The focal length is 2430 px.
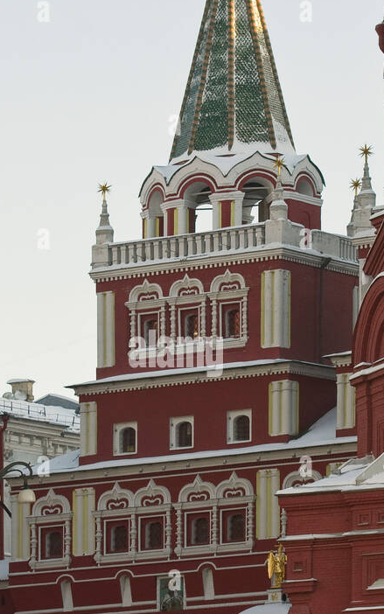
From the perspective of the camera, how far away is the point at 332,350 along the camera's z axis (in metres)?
75.4

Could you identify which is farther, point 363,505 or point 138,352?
point 138,352

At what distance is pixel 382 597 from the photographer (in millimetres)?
47602

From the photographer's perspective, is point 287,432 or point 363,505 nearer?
point 363,505

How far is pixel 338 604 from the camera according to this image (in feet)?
160

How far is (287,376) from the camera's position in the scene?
73.2m

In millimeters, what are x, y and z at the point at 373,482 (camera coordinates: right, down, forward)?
(3585, 3470, 48087)

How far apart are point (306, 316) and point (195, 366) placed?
3.79 meters

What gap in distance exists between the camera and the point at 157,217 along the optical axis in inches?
3079

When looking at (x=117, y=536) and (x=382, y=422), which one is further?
(x=117, y=536)

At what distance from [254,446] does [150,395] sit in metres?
4.21

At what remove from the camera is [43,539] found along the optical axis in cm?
7657

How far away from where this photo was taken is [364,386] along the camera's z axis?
51.3 m

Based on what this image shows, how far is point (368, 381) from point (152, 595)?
24574 mm

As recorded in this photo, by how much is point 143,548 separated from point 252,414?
538 cm

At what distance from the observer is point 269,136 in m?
77.4

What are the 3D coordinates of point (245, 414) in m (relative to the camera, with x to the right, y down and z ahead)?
(1.63, 3.27, 74.13)

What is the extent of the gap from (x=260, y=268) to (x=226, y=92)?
6932 millimetres

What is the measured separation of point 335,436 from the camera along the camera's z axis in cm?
7163

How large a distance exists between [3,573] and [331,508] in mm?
31261

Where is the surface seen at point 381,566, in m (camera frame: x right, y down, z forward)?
(3.74, 5.11, 47.84)
